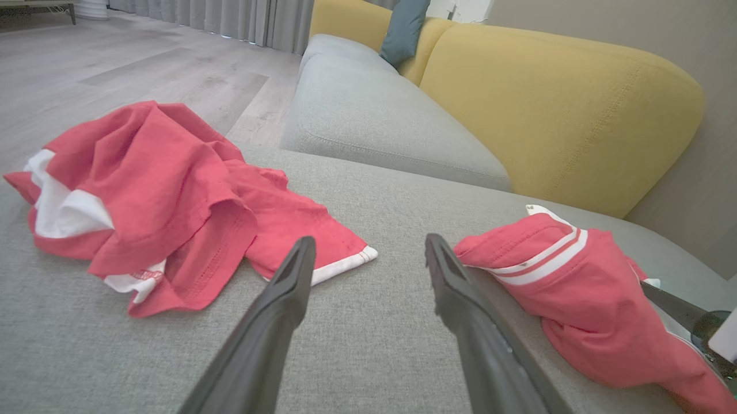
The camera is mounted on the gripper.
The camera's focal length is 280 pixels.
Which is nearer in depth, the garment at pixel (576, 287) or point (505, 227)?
The garment at pixel (576, 287).
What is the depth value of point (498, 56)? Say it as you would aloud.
Ninety centimetres.
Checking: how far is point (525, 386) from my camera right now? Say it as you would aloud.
Five centimetres.
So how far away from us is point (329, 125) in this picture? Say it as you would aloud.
Fifty-nine centimetres.
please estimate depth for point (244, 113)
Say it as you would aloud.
One hundred forty-one centimetres.
